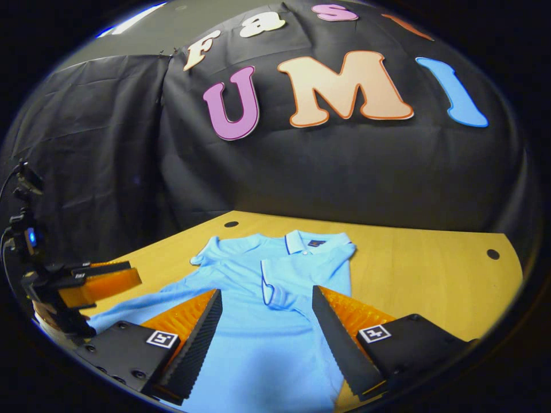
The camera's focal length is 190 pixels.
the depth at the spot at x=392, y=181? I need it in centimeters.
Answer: 44.7cm.
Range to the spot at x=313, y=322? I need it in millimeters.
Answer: 212mm.
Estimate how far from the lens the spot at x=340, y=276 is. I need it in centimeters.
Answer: 31.6cm.
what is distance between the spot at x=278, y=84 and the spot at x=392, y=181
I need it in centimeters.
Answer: 49.9cm.
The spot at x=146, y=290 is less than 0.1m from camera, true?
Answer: No.
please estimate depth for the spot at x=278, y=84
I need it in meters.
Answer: 0.488m.
